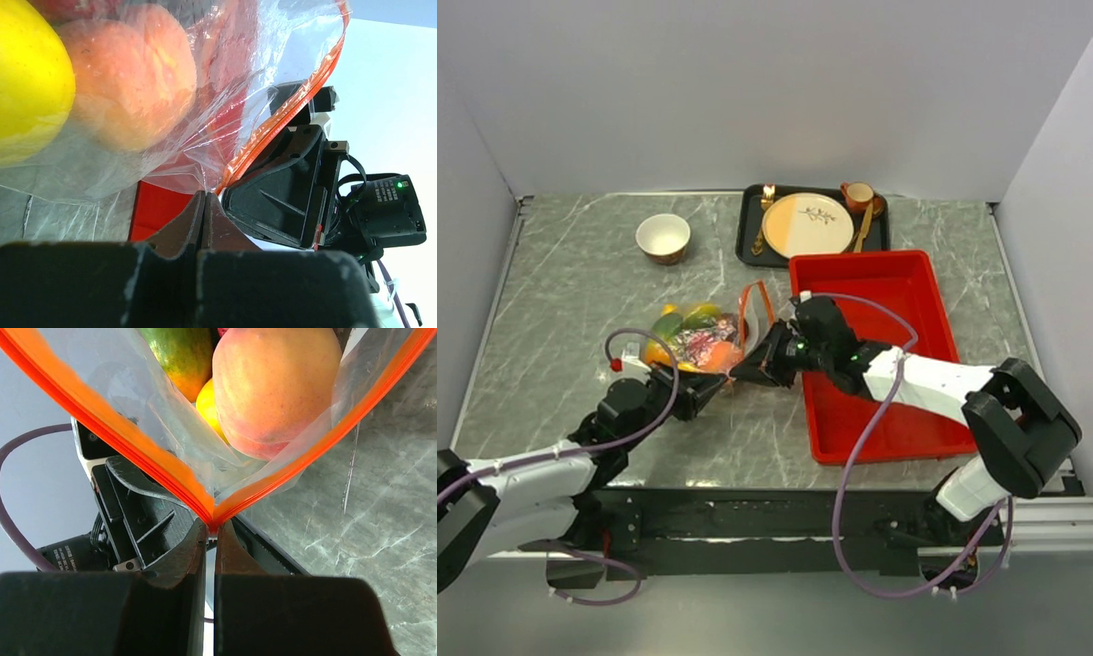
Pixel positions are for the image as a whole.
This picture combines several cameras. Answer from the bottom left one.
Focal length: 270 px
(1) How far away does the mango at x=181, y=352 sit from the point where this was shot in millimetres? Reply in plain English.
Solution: Somewhere near 236 mm.
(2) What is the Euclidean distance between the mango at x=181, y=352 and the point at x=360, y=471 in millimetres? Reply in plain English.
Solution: I get 179 mm.
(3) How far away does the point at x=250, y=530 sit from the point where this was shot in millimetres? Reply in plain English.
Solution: About 414 mm.
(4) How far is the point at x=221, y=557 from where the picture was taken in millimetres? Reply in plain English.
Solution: 89 mm from the camera.
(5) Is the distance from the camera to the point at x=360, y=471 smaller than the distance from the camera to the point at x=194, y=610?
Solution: nope
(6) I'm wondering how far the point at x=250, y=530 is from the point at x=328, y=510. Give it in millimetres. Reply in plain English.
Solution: Around 189 mm.
